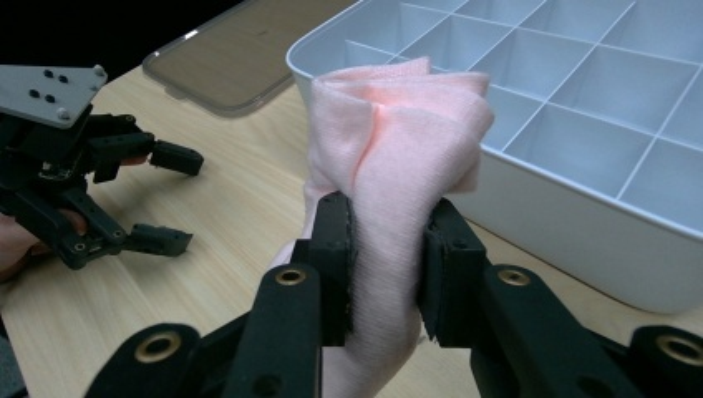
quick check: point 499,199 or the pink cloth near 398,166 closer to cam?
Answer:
The pink cloth near 398,166
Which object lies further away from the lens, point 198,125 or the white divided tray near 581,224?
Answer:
Point 198,125
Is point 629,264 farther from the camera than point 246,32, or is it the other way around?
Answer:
Point 246,32
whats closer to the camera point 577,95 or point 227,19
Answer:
Point 577,95
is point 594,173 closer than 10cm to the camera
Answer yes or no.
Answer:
No
